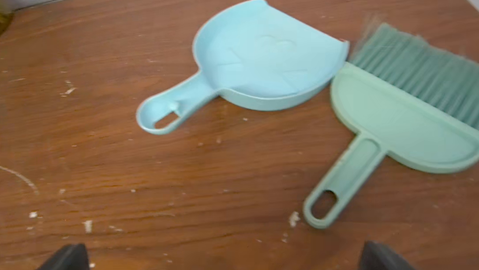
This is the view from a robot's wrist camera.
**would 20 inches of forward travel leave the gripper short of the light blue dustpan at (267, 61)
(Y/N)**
N

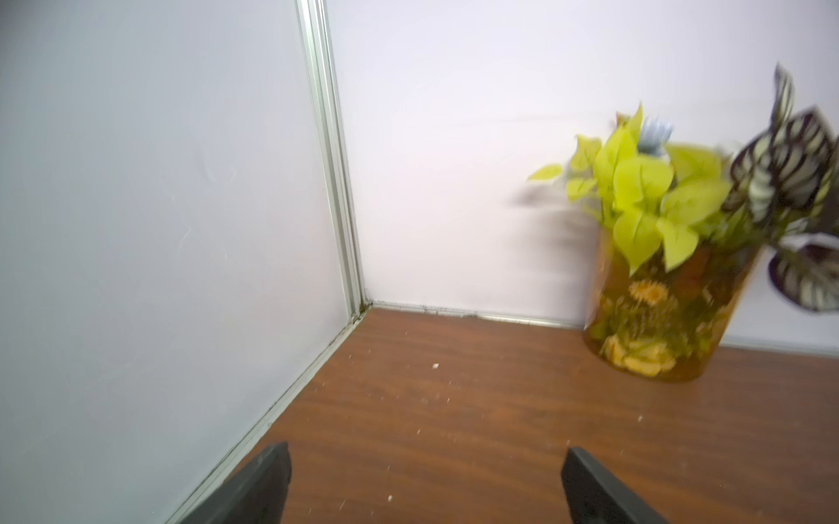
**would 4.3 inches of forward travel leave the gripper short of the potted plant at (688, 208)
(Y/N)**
Y

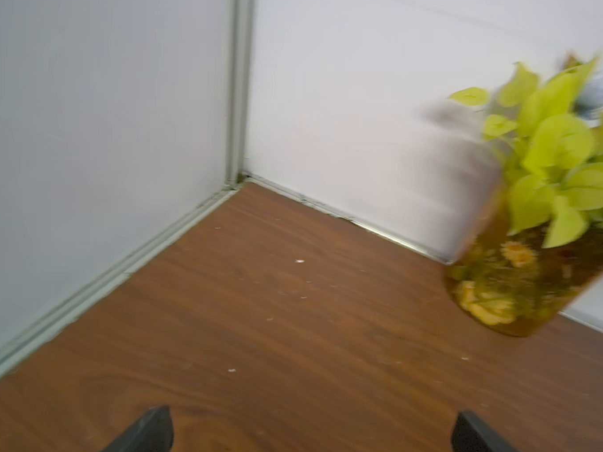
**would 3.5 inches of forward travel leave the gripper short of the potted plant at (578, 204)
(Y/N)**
Y

